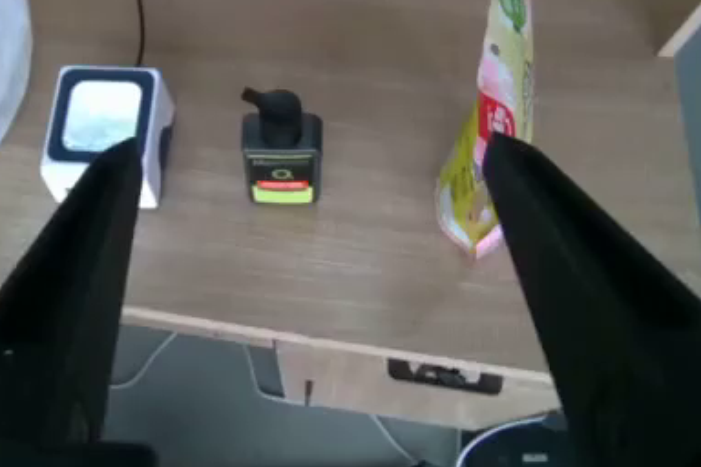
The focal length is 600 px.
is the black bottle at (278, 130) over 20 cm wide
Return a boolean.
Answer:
False
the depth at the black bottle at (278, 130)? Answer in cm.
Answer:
45.1
